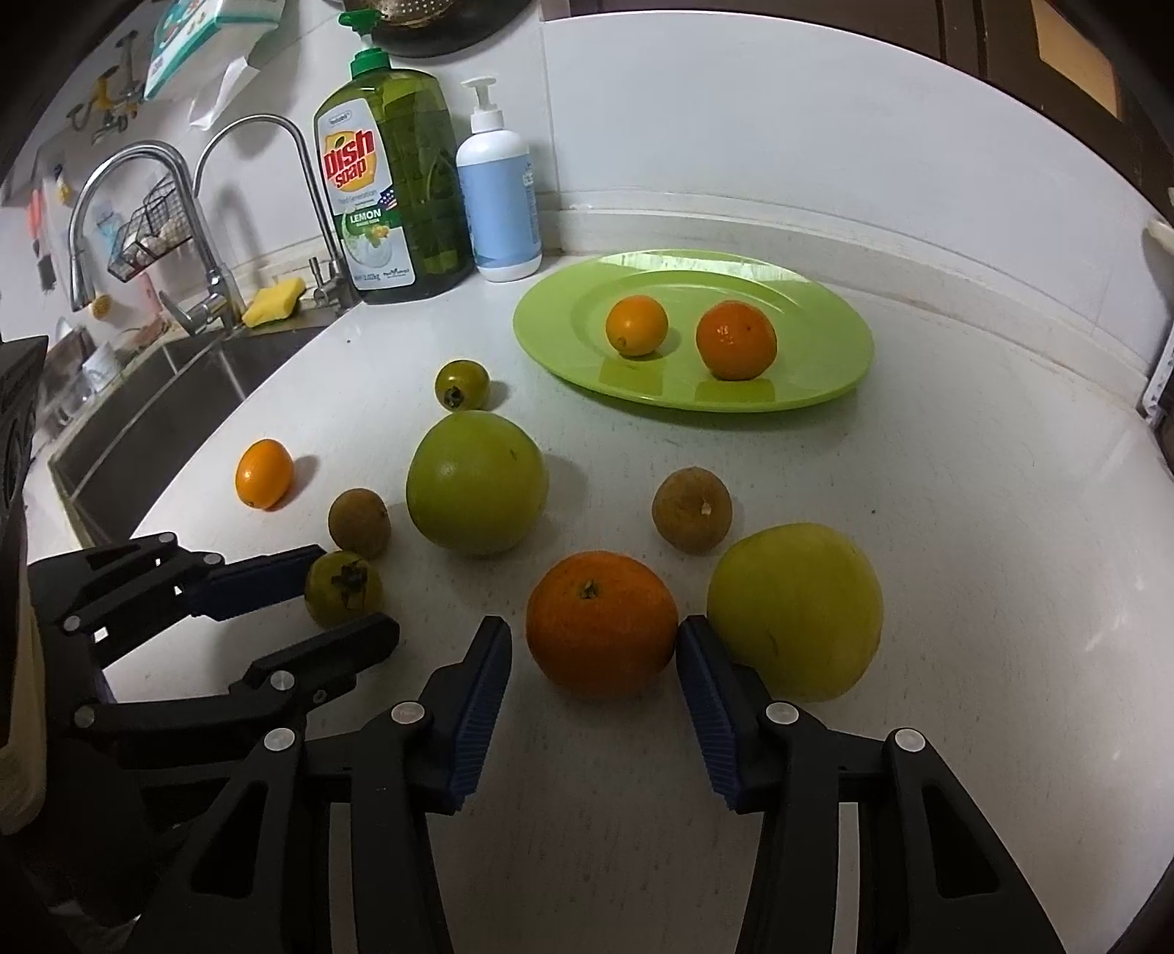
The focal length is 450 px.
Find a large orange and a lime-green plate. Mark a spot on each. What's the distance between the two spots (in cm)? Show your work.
Large orange: at (601, 617), depth ≈ 10.6 cm
Lime-green plate: at (825, 343), depth ≈ 22.9 cm
Gap across the image ≈ 18.2 cm
Depth gap = 22.9 - 10.6 = 12.3 cm
Total distance = √(gap across the image² + depth gap²) = √(18.2² + 12.3²) = 22.0 cm
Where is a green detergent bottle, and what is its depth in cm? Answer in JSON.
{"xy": [381, 190], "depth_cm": 26.5}
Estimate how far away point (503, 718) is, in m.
0.12
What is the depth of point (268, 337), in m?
0.43
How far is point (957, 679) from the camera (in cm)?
11.2
